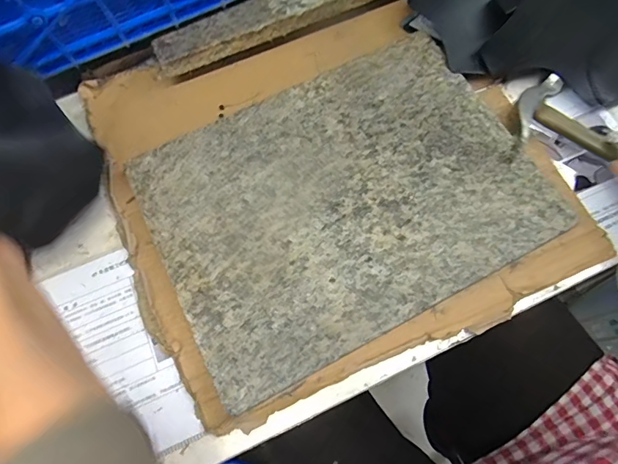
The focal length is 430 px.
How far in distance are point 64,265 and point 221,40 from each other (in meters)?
0.310

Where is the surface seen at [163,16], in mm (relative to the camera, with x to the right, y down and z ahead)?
(-166, -246, 502)

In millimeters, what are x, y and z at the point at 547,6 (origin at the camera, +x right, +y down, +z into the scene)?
(260, -244, 462)

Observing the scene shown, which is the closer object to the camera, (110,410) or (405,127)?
(110,410)

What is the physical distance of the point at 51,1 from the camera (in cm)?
42.2

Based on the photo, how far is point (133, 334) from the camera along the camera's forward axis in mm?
447

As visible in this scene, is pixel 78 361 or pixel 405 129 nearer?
pixel 78 361

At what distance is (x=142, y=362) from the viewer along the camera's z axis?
17.19 inches

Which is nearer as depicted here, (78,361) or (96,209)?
(78,361)

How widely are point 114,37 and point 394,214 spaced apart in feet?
1.214

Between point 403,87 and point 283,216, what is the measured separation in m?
0.215

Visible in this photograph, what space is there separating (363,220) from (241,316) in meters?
0.157

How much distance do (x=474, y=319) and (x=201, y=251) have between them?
0.285 m

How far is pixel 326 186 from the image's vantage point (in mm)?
466

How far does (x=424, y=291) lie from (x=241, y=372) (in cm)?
19.0

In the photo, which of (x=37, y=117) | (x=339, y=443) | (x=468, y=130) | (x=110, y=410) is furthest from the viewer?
(x=339, y=443)

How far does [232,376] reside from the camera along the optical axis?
40.3 cm

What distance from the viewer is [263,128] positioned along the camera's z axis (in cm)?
49.6

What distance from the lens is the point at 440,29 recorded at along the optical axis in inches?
20.33

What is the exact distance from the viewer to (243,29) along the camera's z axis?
0.521m

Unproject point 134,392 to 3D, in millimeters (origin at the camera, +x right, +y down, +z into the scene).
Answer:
(-169, 155, 427)

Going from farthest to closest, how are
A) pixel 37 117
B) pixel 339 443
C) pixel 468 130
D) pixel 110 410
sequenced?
pixel 339 443 → pixel 468 130 → pixel 37 117 → pixel 110 410

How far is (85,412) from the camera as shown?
30.9 centimetres
